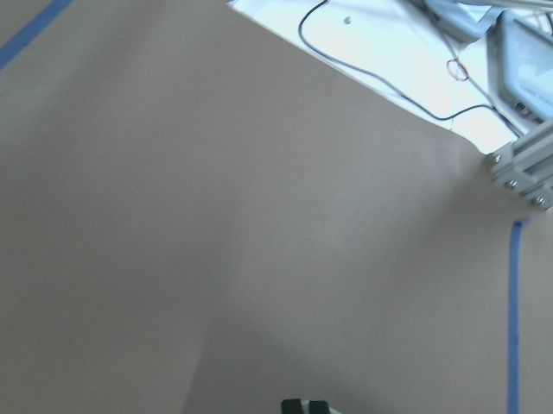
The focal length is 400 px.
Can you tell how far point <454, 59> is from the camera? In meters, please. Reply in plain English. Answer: Approximately 0.572m.
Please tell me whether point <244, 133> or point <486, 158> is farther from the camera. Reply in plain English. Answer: Point <486, 158> is more distant.
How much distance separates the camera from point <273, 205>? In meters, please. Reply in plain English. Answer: It's 0.294m away.
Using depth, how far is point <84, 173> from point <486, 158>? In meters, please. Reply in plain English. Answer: Roughly 0.384m in a straight line.
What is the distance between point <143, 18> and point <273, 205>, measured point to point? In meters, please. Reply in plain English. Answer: Roughly 0.182m.
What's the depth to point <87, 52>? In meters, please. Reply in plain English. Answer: About 0.281m from the camera.
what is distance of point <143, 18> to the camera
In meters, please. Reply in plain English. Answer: Roughly 0.316m from the viewpoint.
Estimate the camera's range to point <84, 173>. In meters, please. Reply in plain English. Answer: Around 0.243m.
